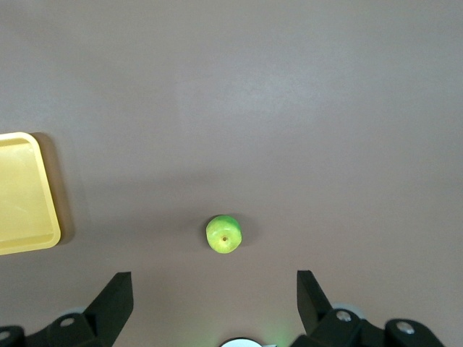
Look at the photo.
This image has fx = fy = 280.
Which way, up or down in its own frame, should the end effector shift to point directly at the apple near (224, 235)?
down
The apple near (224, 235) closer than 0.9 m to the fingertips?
yes
